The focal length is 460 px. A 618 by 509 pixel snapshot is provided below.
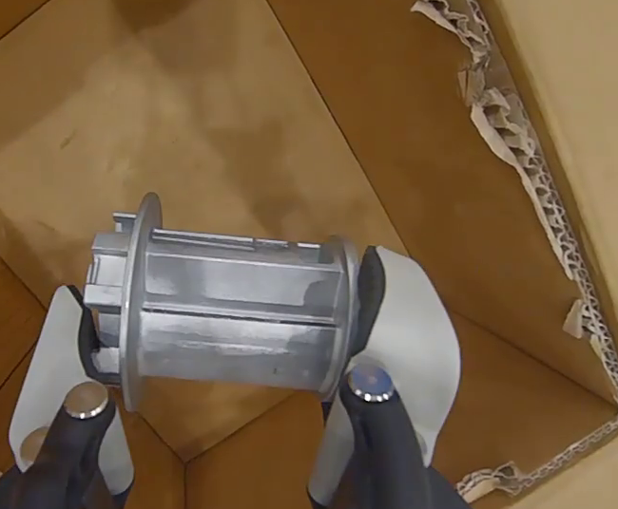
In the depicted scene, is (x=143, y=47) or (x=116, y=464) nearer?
(x=116, y=464)

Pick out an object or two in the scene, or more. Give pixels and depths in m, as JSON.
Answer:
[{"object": "grey flanged spool", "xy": [241, 305], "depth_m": 0.103}]

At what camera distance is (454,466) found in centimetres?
22.3

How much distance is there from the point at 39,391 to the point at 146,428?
24.3 centimetres

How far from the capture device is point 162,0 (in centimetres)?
24.2

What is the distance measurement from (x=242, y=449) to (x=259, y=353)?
0.764 ft

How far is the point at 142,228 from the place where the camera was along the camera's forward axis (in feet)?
0.337

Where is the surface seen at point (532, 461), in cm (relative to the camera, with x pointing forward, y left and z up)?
(20.4, -9.4, -8.9)

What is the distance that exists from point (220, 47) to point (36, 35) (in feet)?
0.333

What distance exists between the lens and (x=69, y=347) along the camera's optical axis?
9.4cm

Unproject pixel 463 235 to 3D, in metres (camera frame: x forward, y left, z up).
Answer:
(0.222, -0.069, 0.007)

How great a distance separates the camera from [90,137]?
0.251 meters

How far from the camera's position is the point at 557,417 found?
215 millimetres

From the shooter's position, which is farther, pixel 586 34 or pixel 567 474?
pixel 567 474

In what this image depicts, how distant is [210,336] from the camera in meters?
0.102

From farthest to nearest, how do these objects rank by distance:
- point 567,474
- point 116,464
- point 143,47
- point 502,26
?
point 143,47 → point 567,474 → point 502,26 → point 116,464

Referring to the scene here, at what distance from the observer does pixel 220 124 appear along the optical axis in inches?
10.52

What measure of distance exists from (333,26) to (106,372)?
174 millimetres
